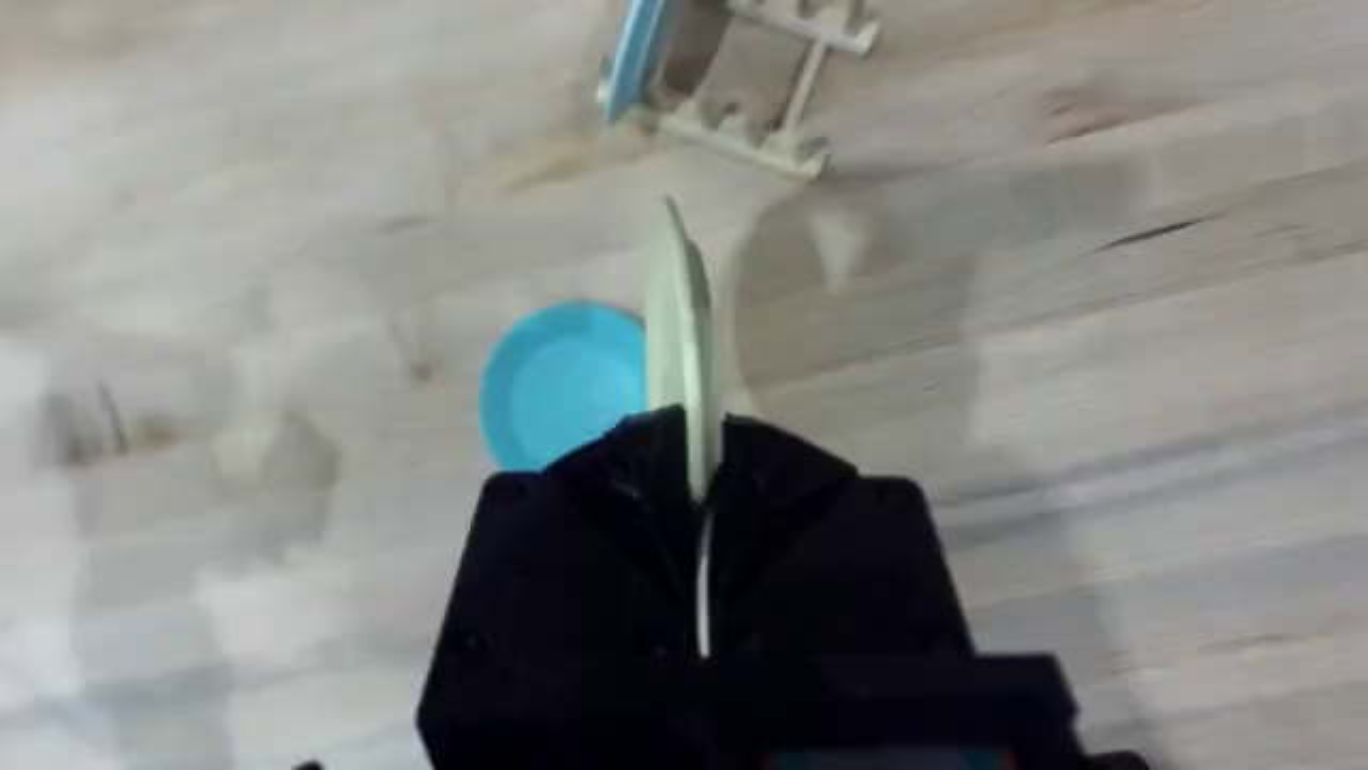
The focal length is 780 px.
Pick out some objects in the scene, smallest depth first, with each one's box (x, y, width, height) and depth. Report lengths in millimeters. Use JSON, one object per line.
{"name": "blue plate", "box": [603, 0, 70, 122], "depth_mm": 320}
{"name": "blue plate", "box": [481, 304, 165, 167], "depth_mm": 442}

